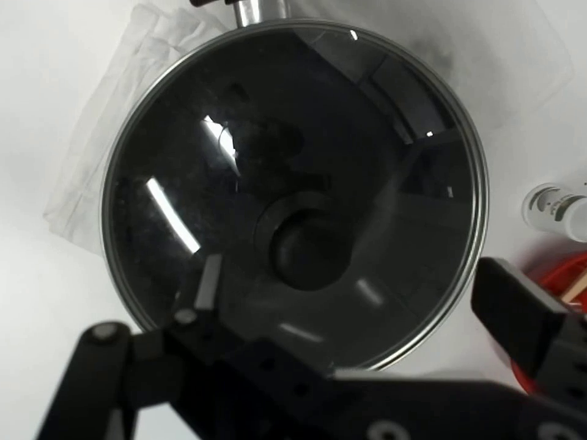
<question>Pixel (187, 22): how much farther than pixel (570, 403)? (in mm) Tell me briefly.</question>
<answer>Looks like 249 millimetres.</answer>
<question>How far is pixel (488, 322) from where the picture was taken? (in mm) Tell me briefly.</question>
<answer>I'd say 156 millimetres.</answer>
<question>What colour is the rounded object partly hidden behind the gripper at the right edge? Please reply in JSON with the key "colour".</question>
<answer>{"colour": "red"}</answer>
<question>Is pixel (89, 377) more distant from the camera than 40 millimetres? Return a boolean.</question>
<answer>true</answer>
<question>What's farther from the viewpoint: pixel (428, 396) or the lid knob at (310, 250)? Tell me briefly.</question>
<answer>The lid knob at (310, 250) is further away.</answer>
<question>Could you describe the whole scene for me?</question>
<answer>A camera looks down on a dark pan covered by a shiny glass lid, which sits on a white surface with a crumpled, pale sheet or bag partly beneath it. Dark gripper parts reach in along the bottom edge. At the right are a small white container with dark markings and part of a red, rounded object.</answer>
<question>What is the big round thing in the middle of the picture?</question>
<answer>A pan with a glass lid</answer>
